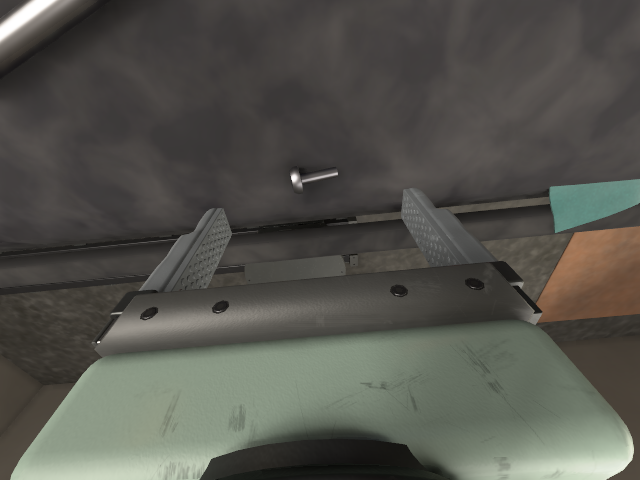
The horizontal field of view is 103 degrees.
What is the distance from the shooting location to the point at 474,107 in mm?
168

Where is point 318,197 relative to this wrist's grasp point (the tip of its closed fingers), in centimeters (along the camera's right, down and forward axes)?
(0.3, -1.7, 4.3)

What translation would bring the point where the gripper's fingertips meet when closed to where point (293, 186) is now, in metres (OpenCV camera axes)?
(-0.015, -0.020, 0.016)

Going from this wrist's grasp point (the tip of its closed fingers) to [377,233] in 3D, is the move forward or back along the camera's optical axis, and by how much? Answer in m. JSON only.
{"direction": "forward", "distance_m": 0.062}

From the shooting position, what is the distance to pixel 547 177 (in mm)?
203

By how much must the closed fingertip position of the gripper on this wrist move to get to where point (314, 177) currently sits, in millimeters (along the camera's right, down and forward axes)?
(0, -27, 21)

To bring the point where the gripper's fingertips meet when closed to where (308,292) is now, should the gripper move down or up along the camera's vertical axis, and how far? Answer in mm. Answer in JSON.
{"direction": "down", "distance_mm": 33}

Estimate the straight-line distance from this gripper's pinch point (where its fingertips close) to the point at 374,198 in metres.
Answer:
0.069

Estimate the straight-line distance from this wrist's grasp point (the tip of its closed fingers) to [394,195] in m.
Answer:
0.081

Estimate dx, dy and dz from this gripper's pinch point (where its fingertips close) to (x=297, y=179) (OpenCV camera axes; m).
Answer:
(-0.012, -0.024, 0.013)

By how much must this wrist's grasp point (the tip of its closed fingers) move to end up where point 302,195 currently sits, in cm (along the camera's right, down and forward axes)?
(-1.0, -1.8, 4.0)

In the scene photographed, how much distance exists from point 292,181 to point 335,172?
3.3cm

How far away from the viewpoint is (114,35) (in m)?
0.142

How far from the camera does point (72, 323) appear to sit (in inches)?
60.37

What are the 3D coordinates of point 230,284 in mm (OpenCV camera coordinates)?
(-489, 243, 1395)

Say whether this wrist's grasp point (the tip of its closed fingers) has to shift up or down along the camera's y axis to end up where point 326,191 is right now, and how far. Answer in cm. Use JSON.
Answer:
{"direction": "up", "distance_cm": 2.1}

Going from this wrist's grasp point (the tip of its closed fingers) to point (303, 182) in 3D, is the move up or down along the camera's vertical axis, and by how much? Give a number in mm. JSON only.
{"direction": "up", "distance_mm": 24}

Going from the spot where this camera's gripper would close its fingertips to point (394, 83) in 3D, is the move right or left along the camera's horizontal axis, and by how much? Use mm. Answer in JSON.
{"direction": "right", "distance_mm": 50}
